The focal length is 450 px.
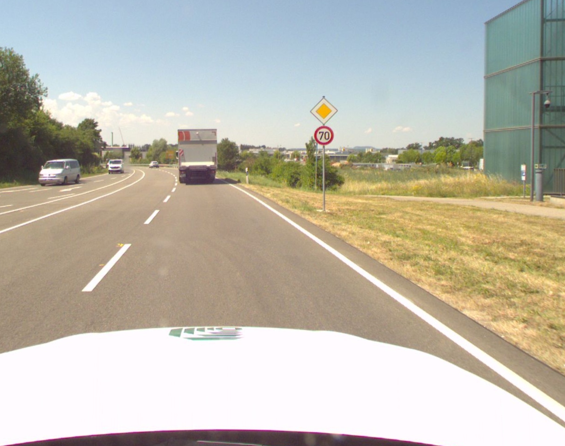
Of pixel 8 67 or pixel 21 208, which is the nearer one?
pixel 21 208

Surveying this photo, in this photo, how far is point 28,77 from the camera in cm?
3596

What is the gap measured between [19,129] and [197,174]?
2166 centimetres

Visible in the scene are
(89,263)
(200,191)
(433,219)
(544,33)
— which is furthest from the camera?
(544,33)

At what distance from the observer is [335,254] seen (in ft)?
24.1

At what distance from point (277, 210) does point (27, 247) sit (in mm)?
7111

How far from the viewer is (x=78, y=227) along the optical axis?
32.3 feet

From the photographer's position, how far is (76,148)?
193 feet

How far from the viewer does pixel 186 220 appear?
36.2ft

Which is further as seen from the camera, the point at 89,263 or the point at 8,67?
the point at 8,67

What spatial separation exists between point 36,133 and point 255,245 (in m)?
45.2

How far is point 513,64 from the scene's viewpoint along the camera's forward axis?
27342 mm

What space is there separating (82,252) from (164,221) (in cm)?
380

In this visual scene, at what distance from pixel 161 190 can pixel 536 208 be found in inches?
611

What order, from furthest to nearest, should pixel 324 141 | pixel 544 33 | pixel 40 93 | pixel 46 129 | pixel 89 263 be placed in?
pixel 46 129 → pixel 40 93 → pixel 544 33 → pixel 324 141 → pixel 89 263

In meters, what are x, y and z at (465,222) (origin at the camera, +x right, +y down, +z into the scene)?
(4.06, -0.10, 11.54)

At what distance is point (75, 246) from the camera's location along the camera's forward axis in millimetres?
7597

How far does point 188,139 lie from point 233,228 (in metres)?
19.1

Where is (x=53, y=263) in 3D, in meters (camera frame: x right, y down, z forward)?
(-3.40, 0.62, 6.25)

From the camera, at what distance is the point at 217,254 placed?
23.3ft

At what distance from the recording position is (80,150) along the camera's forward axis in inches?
2304

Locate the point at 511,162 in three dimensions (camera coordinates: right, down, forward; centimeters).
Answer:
(1275, -368, 2863)

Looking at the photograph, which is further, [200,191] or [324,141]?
[200,191]
